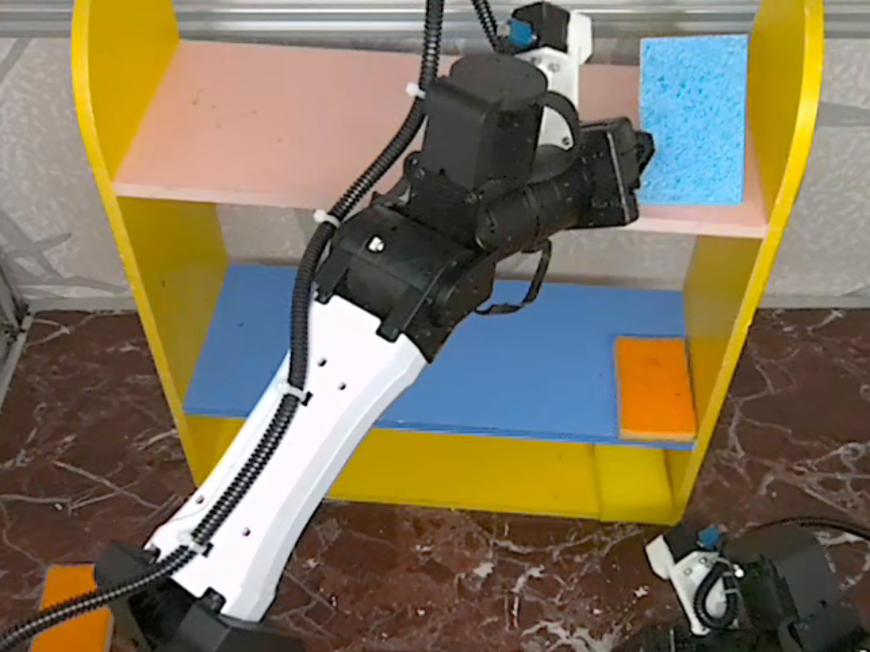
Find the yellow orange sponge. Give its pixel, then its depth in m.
(652, 375), 0.959 m
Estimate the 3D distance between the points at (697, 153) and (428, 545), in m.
0.488
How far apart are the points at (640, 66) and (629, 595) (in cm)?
51.1
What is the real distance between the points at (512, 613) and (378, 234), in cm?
52.2
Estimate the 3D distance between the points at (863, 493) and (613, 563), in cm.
29.3
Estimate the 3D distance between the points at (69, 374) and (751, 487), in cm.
78.8
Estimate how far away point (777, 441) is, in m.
1.113
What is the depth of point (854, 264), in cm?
124.4
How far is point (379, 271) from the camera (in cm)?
55.8
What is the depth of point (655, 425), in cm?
92.7
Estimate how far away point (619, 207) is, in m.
0.646
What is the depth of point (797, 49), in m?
0.669
